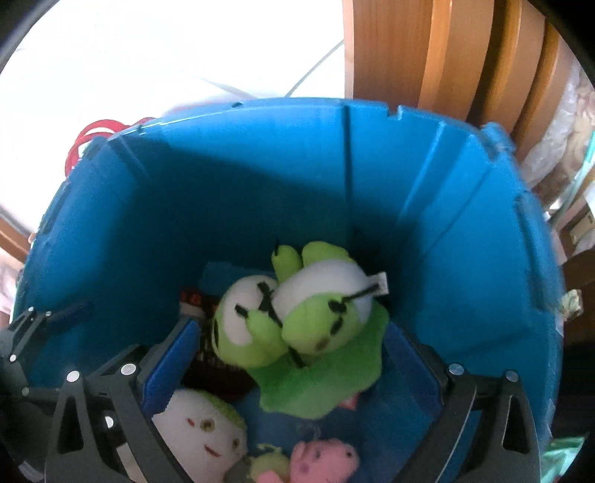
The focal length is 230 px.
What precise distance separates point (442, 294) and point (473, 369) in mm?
71

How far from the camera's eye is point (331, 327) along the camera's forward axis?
0.623 feet

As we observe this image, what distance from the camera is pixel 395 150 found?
151mm

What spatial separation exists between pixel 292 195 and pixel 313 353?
154 mm

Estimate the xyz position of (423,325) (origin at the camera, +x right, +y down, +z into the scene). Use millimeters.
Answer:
(117, 64, 174)

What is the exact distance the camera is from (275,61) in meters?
0.305

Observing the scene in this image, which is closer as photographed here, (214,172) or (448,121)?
(448,121)

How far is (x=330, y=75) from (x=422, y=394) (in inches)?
18.68

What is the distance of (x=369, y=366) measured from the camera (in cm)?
24.3

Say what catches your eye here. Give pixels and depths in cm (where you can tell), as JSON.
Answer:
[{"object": "green frog-pair plush", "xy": [298, 320], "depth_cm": 19.8}, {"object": "pink plush", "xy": [324, 457]}, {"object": "deep blue container", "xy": [260, 186], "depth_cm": 21.7}, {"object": "white plush", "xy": [201, 427], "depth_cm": 20.8}]

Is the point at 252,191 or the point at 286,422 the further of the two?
the point at 286,422

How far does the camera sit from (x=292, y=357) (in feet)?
0.829

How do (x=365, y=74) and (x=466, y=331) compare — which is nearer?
(x=466, y=331)

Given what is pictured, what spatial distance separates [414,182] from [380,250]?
0.112m

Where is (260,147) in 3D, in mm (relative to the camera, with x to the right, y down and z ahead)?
(-27, -88, 176)

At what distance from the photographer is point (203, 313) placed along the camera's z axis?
0.325 metres

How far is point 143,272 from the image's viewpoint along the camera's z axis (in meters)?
0.269

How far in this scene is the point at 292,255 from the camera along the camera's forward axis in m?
0.286
